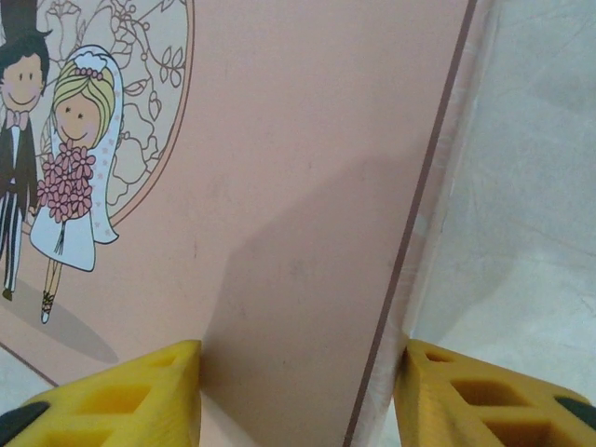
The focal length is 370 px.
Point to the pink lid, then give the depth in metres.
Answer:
(280, 186), 0.080 metres

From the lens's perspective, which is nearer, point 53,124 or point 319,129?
point 319,129

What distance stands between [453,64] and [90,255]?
0.106 m

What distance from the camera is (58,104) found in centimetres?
11.5

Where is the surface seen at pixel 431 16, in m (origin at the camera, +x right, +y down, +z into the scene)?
(0.025, -0.039, 0.067)

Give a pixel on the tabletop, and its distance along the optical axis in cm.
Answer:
(531,186), 13.3 cm

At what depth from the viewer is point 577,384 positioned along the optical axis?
12.7cm

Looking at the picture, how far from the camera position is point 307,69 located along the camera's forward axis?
7.7cm

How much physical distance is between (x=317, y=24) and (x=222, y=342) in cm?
7.4

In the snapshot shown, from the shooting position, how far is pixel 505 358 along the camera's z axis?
0.448 feet

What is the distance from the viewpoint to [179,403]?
0.237 feet

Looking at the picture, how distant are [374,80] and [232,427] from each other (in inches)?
3.29

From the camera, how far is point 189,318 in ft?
0.300

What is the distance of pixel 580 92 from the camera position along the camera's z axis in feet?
0.418

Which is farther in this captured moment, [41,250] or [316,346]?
[41,250]

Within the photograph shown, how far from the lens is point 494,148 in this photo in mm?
139

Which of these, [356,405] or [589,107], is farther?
[589,107]

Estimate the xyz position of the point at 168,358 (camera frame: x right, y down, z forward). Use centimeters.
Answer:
(-2.8, 3.0, 8.2)

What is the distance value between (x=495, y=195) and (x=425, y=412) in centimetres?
9.8
